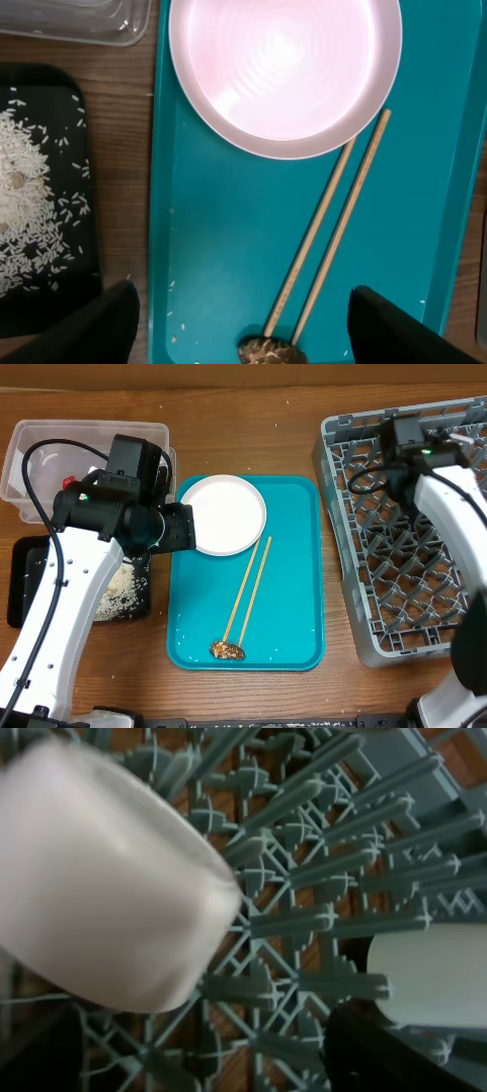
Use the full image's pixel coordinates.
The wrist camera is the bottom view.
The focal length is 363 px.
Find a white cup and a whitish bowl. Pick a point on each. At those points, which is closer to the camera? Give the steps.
White cup: pixel (460, 974), depth: about 20.9 cm
Whitish bowl: pixel (88, 874), depth: about 11.5 cm
Depths: 11.5 < 20.9
Closer: whitish bowl
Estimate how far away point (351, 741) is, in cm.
21.9
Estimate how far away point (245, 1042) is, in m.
0.236
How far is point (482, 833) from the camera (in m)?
0.305
